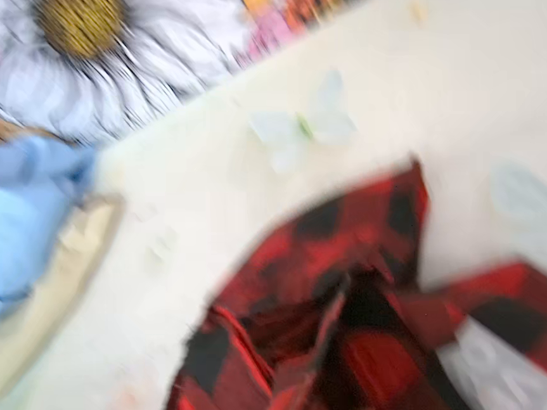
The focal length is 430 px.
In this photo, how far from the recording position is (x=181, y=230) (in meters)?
0.453

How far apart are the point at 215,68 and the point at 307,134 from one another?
0.175 meters

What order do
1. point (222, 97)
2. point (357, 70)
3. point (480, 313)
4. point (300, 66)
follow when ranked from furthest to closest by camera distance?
point (222, 97)
point (300, 66)
point (357, 70)
point (480, 313)

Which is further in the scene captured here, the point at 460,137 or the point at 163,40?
the point at 163,40

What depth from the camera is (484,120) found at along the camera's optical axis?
35.5 cm

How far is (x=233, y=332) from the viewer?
0.600 feet

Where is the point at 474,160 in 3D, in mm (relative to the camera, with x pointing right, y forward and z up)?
(161, 345, 31)

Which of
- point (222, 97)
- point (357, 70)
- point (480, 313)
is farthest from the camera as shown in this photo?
point (222, 97)

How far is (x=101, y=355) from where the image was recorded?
1.422ft

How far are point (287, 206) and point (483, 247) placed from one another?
17.3 cm

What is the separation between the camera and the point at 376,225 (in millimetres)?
326

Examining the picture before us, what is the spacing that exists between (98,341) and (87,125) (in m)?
0.277

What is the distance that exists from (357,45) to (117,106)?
0.310 meters

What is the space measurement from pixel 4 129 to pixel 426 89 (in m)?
0.516

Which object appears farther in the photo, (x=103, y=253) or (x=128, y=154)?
(x=128, y=154)

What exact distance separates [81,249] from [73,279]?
0.106 feet

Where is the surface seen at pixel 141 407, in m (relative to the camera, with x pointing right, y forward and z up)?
(-0.125, 0.387, -0.180)

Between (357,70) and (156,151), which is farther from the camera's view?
(156,151)

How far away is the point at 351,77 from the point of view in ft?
1.426

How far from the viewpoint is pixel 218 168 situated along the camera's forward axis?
18.35 inches

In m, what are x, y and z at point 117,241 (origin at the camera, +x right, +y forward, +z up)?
(-0.180, 0.491, -0.041)

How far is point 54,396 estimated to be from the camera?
0.440m

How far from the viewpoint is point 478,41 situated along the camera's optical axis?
15.28 inches
